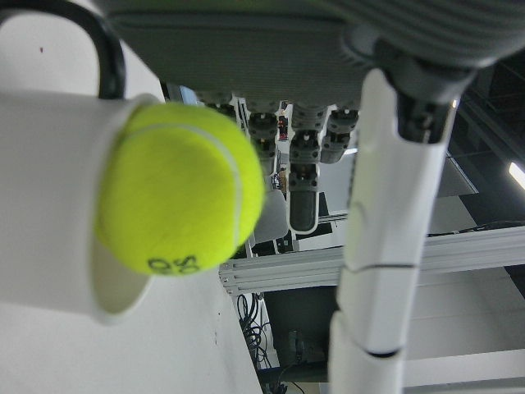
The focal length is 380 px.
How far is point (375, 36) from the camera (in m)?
0.07
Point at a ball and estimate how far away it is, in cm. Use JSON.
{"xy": [181, 202], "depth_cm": 12.4}
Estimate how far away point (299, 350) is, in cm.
119.1
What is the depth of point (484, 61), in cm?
6.4
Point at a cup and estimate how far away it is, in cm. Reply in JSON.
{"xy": [49, 205], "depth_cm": 12.3}
